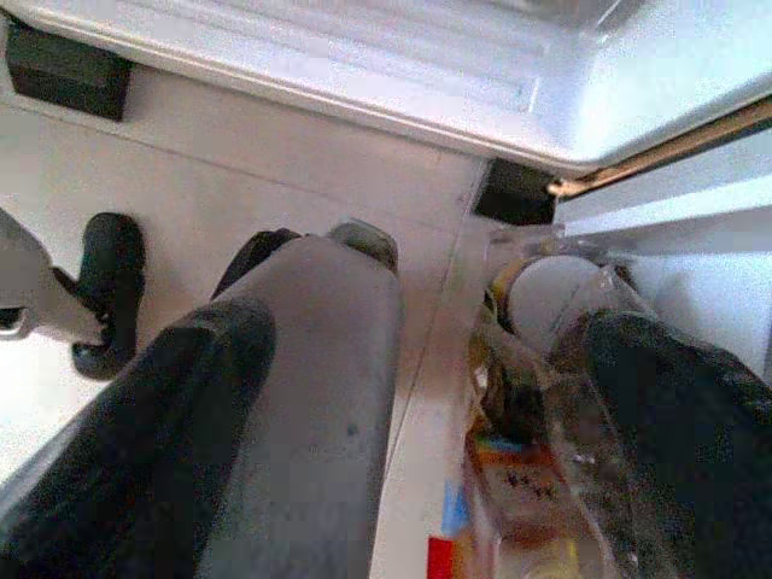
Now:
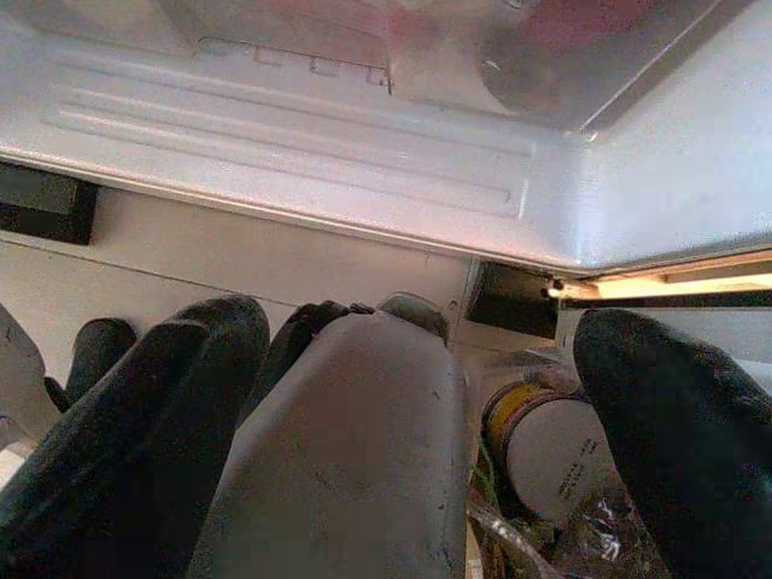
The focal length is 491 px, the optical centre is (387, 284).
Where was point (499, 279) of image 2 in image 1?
[505, 176]
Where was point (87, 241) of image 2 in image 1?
[119, 117]
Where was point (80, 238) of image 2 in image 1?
[113, 112]
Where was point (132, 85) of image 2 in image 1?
out of view
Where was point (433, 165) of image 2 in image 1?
[454, 56]
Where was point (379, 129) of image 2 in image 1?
[407, 17]
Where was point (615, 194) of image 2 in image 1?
[617, 92]
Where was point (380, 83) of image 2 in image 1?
out of view
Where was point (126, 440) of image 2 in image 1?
on the gripper
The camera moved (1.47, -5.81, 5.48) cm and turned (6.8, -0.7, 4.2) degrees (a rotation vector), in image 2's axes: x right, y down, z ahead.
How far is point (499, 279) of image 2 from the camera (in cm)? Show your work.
Match in image 1: (505, 176)
Lens distortion: small
With the camera's turn undone = (505, 176) rotated by (-6.8, 0.7, -4.2) degrees = (503, 227)
Disparity in y = 227 − 279 = -52 px
Pixels from centre = 227 − 284 = -57 px
Depth = (focal length × move down − pixels from centre × move ahead) ÷ disparity = (491 × (-5.81) − (-57) × 5.48) ÷ (-52) = (-2852.71 − (-312.36)) ÷ (-52) = -2540.35 ÷ (-52) = 48.9 cm
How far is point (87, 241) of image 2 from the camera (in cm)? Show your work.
Match in image 1: (119, 117)
Lens distortion: small
With the camera's turn undone = (119, 117) rotated by (-6.8, 0.7, -4.2) degrees = (126, 199)
Disparity in y = 199 − 241 = -42 px
Pixels from centre = 199 − 284 = -85 px
Depth = (focal length × move down − pixels from centre × move ahead) ÷ disparity = (491 × (-5.81) − (-85) × 5.48) ÷ (-42) = (-2852.71 − (-465.8)) ÷ (-42) = -2386.91 ÷ (-42) = 56.8 cm
